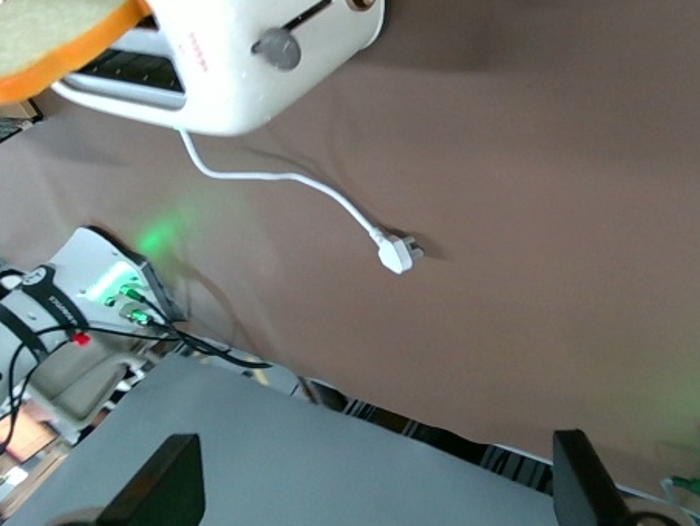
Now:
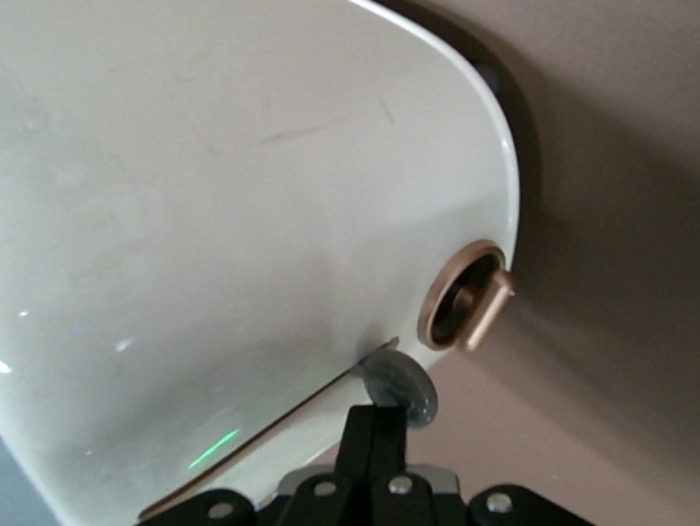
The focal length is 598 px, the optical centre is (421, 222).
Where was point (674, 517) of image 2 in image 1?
[510, 80]
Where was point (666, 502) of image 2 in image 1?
[503, 73]
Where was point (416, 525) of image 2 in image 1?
on the gripper
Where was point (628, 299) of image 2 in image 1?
out of view
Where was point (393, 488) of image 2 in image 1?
on the gripper
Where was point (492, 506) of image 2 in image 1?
on the gripper
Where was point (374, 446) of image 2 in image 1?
on the gripper
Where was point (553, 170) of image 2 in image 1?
out of view
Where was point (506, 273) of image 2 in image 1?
out of view
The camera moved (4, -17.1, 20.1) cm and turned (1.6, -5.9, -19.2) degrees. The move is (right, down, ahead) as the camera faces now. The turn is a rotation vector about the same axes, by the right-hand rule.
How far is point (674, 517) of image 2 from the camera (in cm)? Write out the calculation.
Same point in image 1: (510, 80)
Lens distortion: small
Without the rotation = (510, 80) rotated by (-1.6, 5.9, 19.2) degrees = (613, 142)
Shift in y = 142 - 517 = -375 px
Pixels from centre = 142 - 222 = -80 px
Depth = (focal length * move down - pixels from centre * move ahead) / shift = (598 * (-17.1) - (-80) * 20.1) / (-375) = (-10225.8 - (-1608)) / (-375) = -8617.8 / (-375) = 23.0 cm
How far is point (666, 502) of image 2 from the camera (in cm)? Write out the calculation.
Same point in image 1: (503, 73)
Lens distortion: small
Without the rotation = (503, 73) rotated by (-1.6, 5.9, 19.2) degrees = (608, 133)
Shift in y = 133 - 502 = -369 px
Pixels from centre = 133 - 222 = -89 px
Depth = (focal length * move down - pixels from centre * move ahead) / shift = (598 * (-17.1) - (-89) * 20.1) / (-369) = (-10225.8 - (-1788.9)) / (-369) = -8436.9 / (-369) = 22.9 cm
